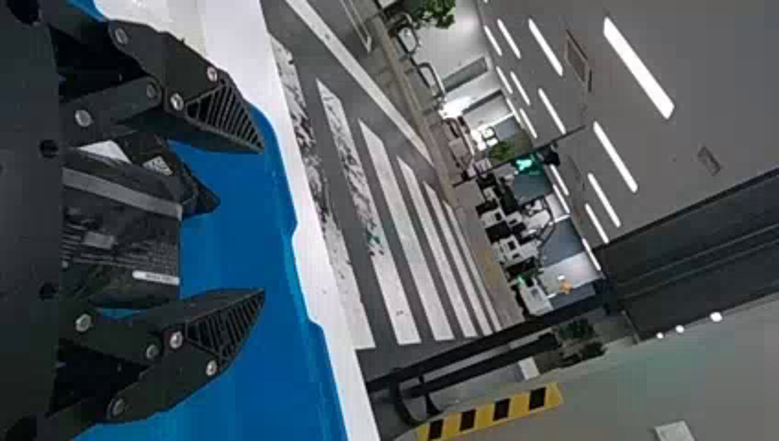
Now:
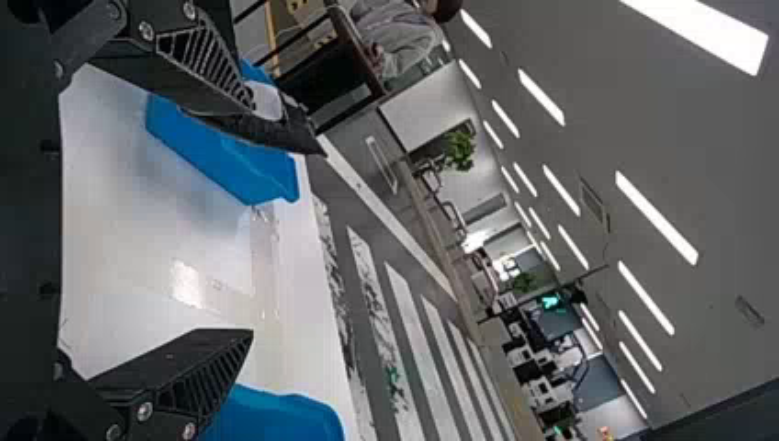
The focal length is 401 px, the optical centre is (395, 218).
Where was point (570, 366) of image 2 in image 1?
[538, 227]
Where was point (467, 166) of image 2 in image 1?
[447, 22]
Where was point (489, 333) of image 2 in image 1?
[464, 195]
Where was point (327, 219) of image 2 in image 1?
[293, 68]
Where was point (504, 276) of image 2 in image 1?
[481, 146]
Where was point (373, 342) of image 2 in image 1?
[348, 193]
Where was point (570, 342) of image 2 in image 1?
[540, 206]
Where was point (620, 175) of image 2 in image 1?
[608, 23]
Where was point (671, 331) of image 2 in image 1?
[634, 188]
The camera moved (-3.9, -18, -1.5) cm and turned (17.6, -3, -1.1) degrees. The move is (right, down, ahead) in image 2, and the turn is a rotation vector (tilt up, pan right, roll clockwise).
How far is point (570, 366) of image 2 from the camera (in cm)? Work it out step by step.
Same point in image 1: (538, 227)
Lens distortion: small
Corrected for the turn = (538, 227) rotated by (-17.6, 3, 1.1) degrees = (570, 360)
Shift in y = 360 - 366 = -6 px, too small to triangulate
Depth by eye ≈ 848.6 cm
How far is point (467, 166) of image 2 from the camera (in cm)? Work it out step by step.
Same point in image 1: (447, 22)
Lens distortion: small
Corrected for the turn = (447, 22) rotated by (-17.6, 3, 1.1) degrees = (465, 159)
Shift in y = 159 - 166 = -7 px, too small to triangulate
Depth by eye ≈ 820.3 cm
